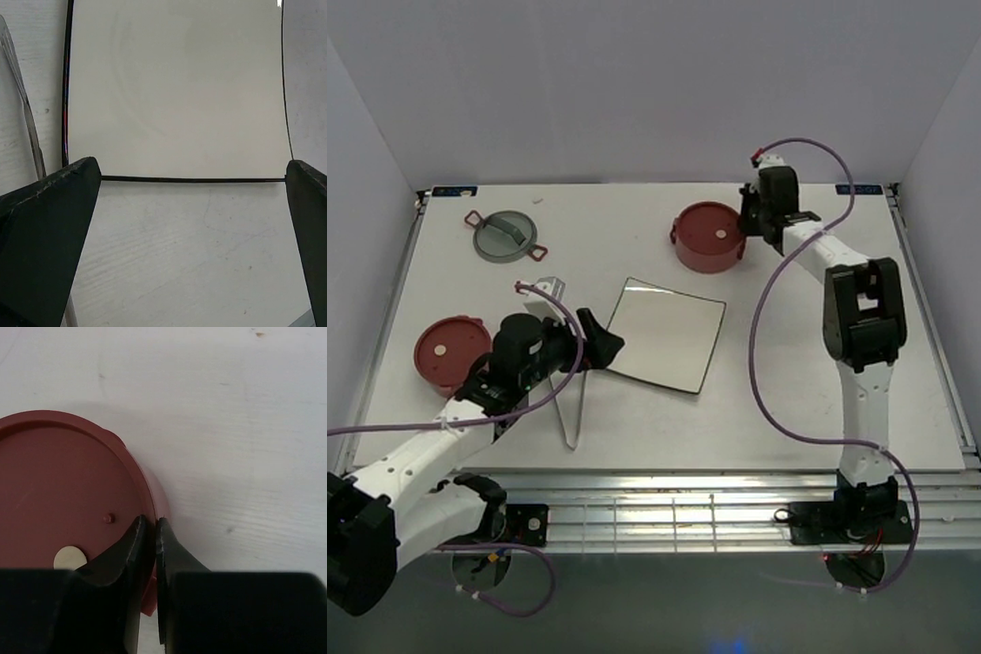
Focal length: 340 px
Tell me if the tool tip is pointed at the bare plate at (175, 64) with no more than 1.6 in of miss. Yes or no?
no

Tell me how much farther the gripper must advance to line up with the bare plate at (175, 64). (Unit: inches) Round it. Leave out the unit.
6

